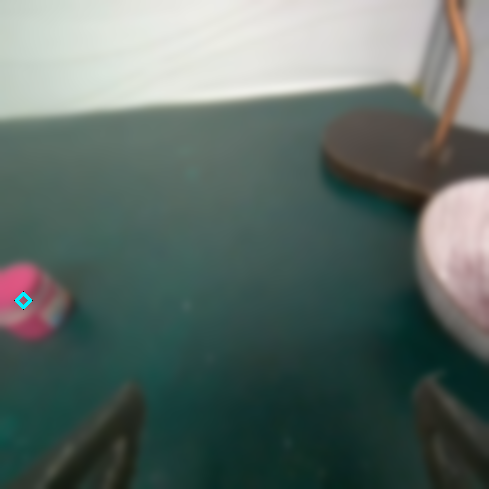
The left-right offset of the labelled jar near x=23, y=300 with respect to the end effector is 156 mm left.
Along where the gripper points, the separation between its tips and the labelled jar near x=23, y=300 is 71 mm.
